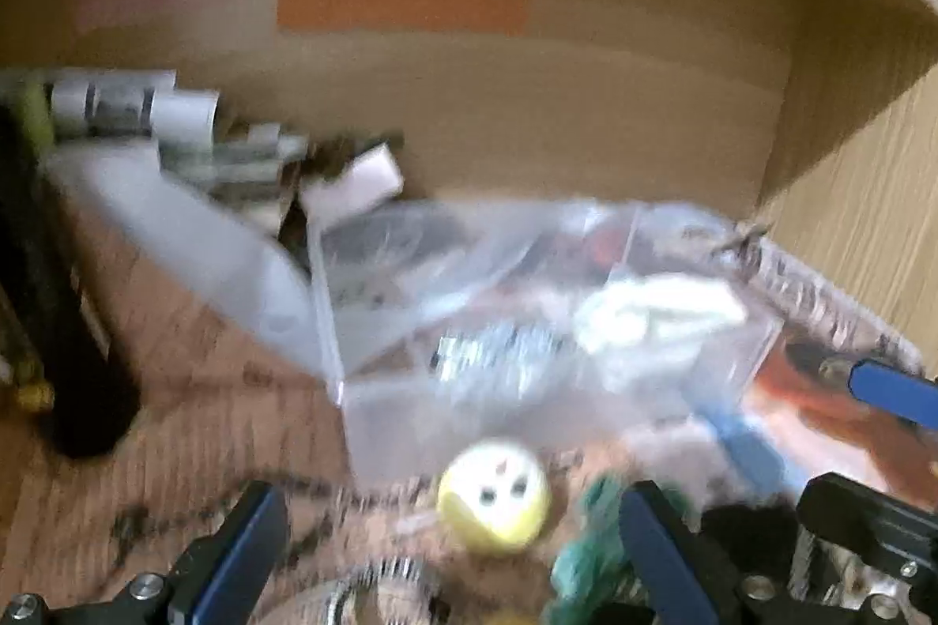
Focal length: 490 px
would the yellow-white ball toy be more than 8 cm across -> no
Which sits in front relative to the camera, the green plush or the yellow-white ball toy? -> green plush
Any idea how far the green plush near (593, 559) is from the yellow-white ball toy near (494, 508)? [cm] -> 5.2
